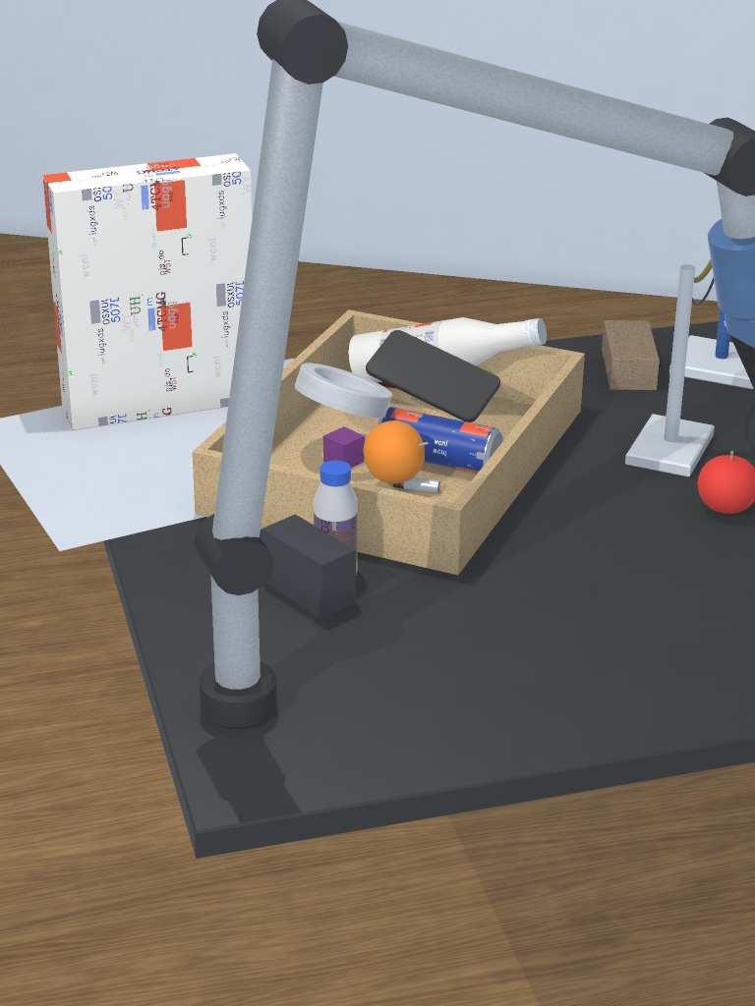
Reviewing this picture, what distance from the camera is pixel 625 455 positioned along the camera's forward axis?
2116mm

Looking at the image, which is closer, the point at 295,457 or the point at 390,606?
the point at 390,606

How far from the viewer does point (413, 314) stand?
4.368 metres

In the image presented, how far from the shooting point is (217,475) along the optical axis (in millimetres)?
1956

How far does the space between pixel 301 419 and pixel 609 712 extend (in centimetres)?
63.9

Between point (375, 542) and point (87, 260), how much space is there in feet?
1.529

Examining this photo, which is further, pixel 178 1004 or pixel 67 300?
pixel 178 1004

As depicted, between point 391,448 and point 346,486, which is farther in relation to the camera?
point 391,448

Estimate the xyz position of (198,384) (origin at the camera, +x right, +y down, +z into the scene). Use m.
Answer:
(-0.209, -0.138, 2.184)

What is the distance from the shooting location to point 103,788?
9.310 feet

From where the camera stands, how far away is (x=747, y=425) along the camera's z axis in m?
2.181

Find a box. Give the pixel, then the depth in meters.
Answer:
(147, 285), 2.102 meters

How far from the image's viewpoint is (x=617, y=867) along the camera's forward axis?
2691 millimetres

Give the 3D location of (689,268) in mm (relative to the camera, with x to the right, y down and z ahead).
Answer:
(335, -252, 2012)

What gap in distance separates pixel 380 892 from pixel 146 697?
0.600m

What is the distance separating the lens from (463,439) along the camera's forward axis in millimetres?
2042

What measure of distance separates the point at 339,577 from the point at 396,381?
1.175 feet

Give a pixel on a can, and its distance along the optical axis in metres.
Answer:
(450,439), 2.047 metres

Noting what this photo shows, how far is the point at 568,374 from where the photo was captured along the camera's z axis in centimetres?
212.6
